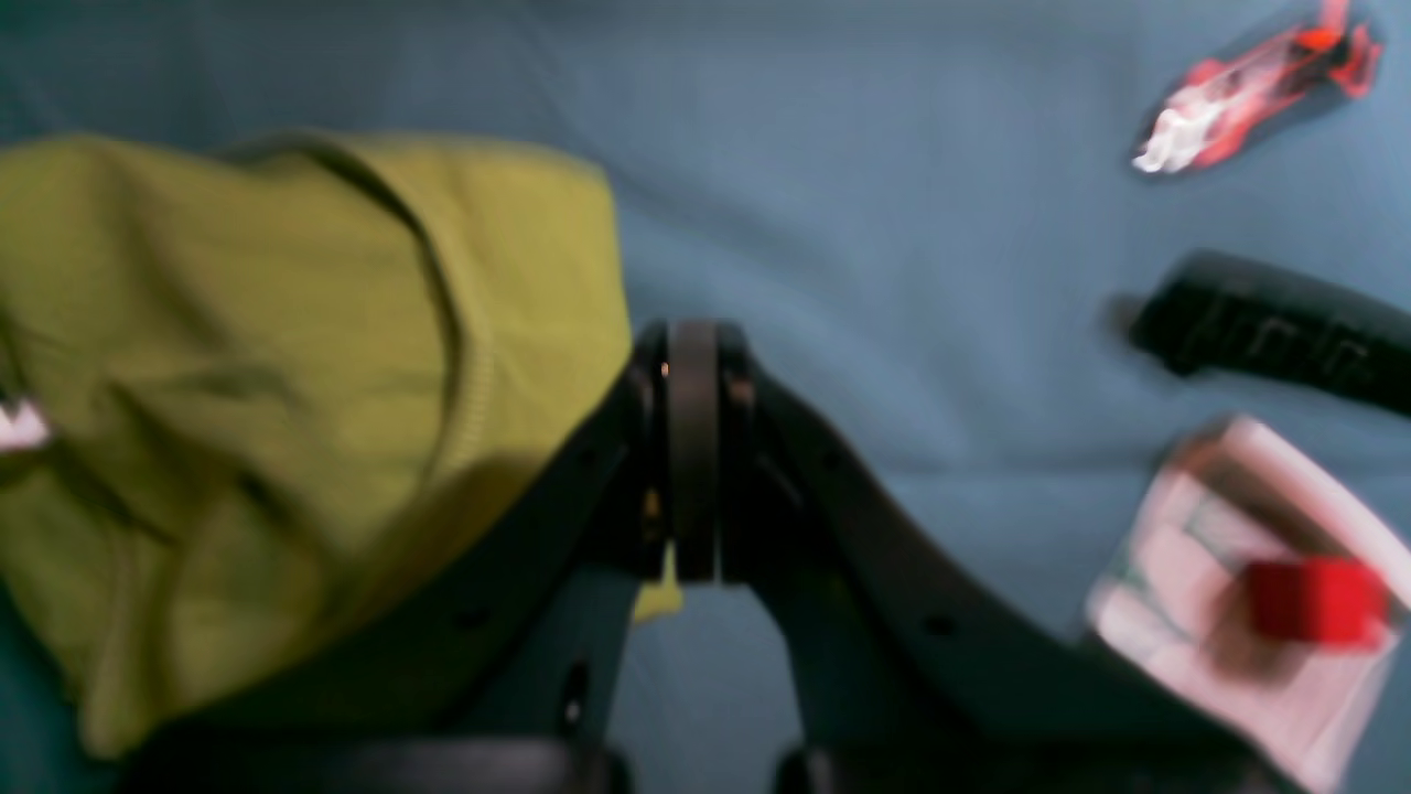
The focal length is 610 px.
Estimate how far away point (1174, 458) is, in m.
0.23
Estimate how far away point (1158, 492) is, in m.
0.23
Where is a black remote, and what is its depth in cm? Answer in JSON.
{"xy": [1241, 315], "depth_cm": 22.2}
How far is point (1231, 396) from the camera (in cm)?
23.8
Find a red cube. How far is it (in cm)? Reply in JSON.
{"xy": [1320, 593], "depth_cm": 19.7}
